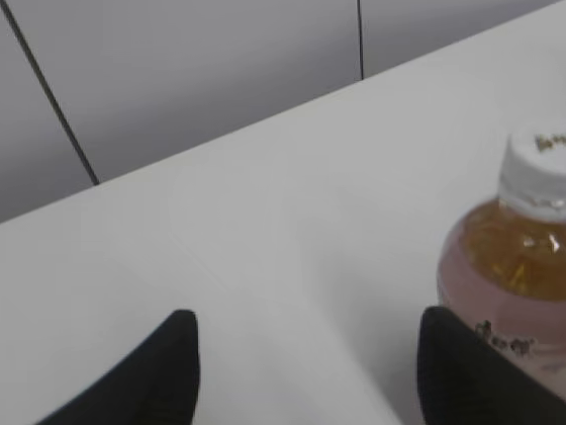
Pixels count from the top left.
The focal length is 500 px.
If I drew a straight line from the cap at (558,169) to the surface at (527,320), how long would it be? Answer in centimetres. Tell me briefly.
~5.3 centimetres
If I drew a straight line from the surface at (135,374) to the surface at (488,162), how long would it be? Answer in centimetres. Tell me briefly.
~42.6 centimetres
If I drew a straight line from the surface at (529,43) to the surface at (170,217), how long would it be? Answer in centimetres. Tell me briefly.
~47.6 centimetres
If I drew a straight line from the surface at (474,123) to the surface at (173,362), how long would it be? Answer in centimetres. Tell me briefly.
~46.5 centimetres
